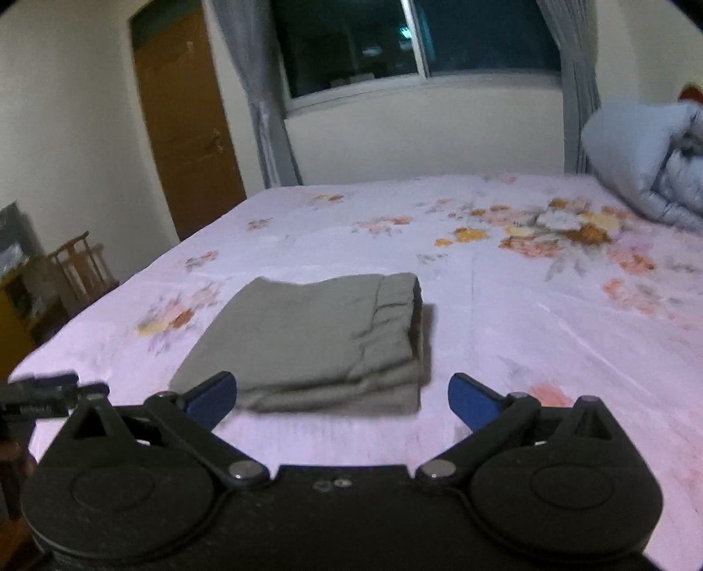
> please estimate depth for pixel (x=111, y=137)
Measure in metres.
1.767 metres.
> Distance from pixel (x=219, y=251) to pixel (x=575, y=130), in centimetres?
163.4 centimetres.
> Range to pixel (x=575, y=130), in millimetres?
1124 millimetres.
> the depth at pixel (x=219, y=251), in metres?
0.857 metres.
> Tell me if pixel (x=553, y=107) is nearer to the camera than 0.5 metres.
No.
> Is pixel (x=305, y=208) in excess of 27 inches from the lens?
Yes.
